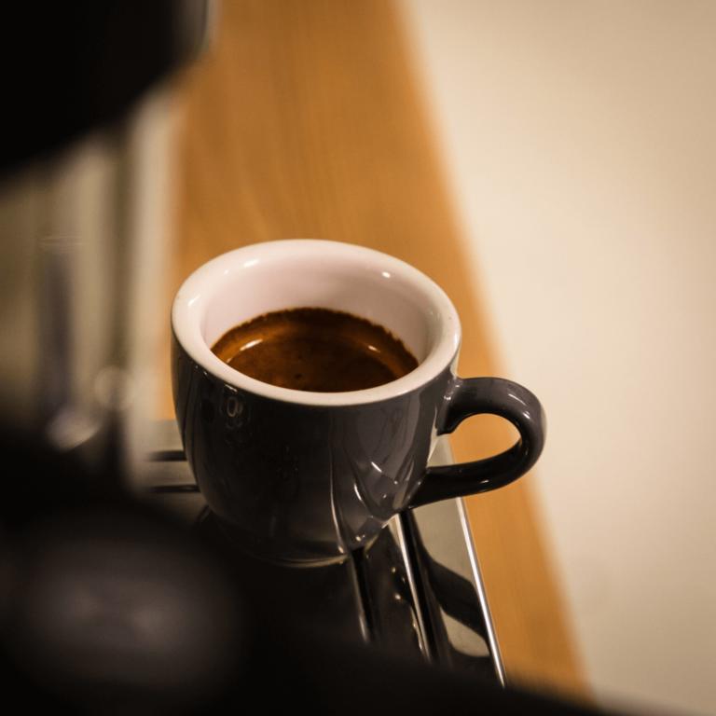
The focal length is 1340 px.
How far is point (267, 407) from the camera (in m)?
0.28
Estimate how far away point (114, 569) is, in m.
0.17
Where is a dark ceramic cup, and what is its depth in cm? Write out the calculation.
Location: (328, 435)
Endpoints: (174, 349), (524, 472)
Span in the image = √((524 − 174)² + (472 − 349)²) = 371 px
Real span ≈ 8.2 cm
Distance from the camera = focal length × real span ÷ span in the image = 1340 × 8.2 ÷ 371 = 29.6 cm
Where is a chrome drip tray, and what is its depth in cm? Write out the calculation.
Location: (366, 585)
Endpoints: (140, 485), (492, 627)
Span in the image = √((492 − 140)² + (627 − 485)²) = 380 px
Real span ≈ 9.0 cm
Distance from the camera = focal length × real span ÷ span in the image = 1340 × 9.0 ÷ 380 = 31.7 cm
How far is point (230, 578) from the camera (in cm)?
17.8
